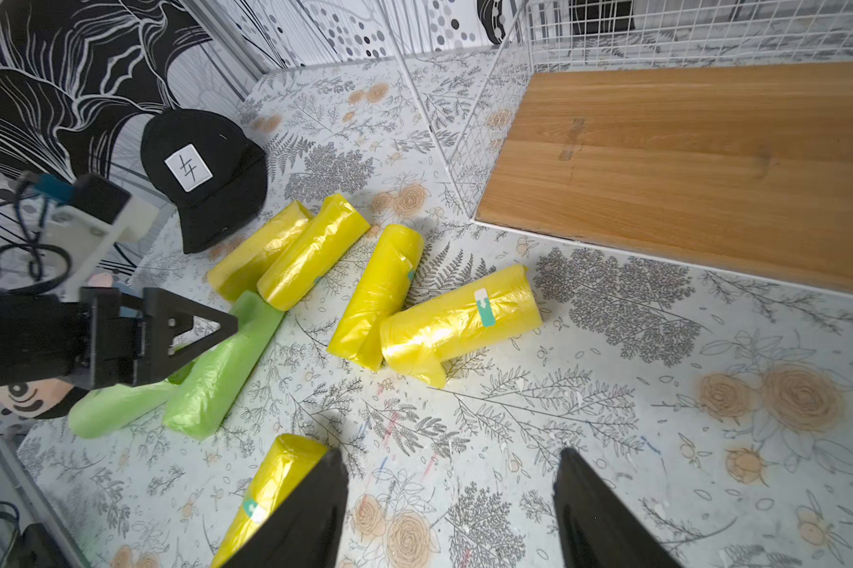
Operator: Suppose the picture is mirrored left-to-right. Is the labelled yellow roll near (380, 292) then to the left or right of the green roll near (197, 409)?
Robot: left
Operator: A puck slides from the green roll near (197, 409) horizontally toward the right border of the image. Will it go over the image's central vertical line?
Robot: yes
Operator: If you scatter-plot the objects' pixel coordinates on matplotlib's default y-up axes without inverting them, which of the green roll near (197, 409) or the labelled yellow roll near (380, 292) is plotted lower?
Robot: the labelled yellow roll
